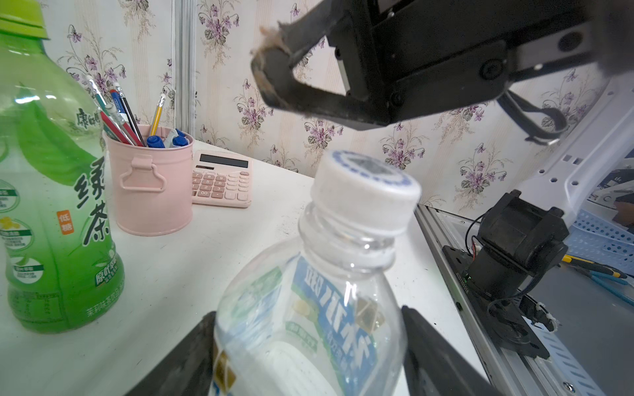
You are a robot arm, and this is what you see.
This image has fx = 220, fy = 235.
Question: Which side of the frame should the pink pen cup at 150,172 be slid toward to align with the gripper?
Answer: right

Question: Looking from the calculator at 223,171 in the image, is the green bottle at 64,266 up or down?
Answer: down

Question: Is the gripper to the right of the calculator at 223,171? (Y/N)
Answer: Y

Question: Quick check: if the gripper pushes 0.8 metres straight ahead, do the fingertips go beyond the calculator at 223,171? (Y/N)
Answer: Y

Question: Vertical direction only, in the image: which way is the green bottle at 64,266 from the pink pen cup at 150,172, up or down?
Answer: down

